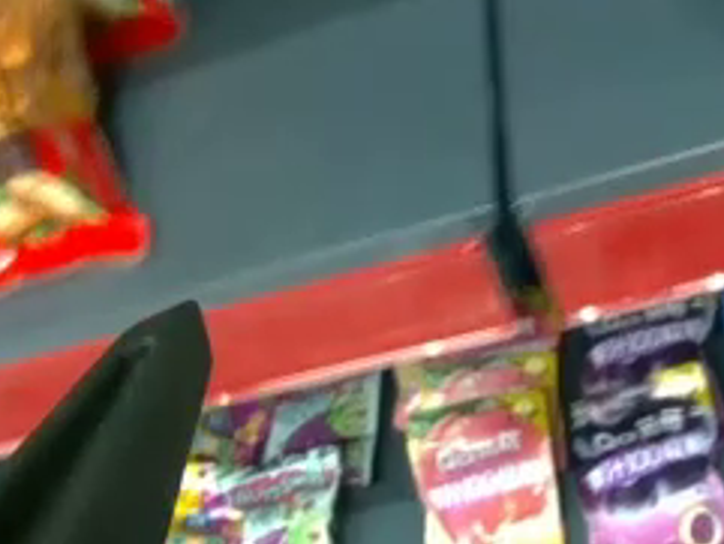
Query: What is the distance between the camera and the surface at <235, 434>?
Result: ~89.4 cm
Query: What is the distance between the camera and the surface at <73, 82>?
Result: ~47.2 cm
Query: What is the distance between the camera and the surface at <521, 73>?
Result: ~38.5 cm
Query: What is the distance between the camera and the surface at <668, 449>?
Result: ~68.1 cm
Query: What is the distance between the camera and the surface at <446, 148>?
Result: ~38.1 cm
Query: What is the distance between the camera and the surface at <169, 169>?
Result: ~45.8 cm
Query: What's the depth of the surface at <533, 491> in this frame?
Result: ~70.7 cm
